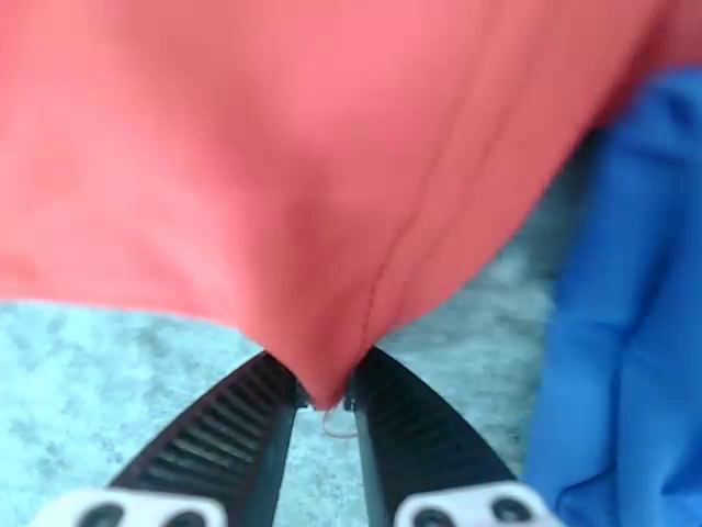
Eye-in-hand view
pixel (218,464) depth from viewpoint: 8.5cm
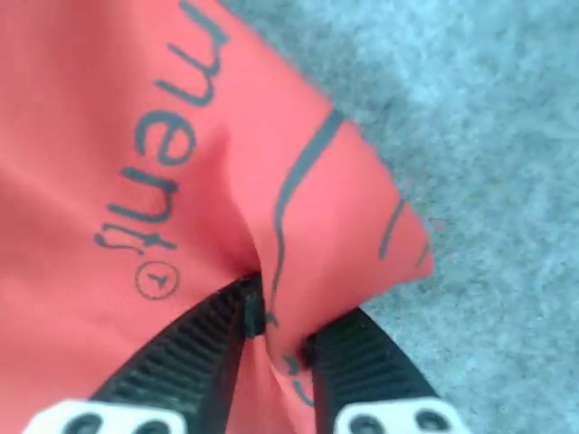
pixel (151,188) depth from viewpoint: 12.9cm
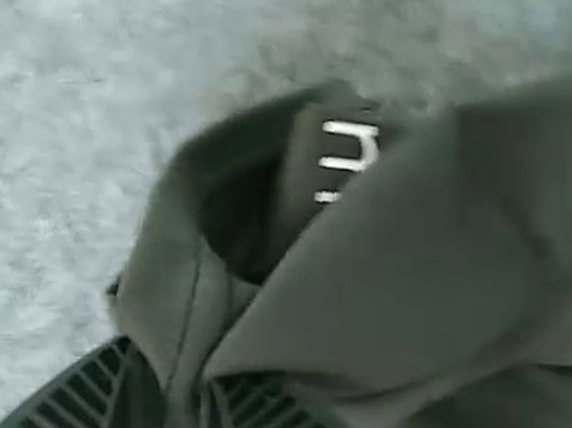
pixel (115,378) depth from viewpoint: 11.2cm
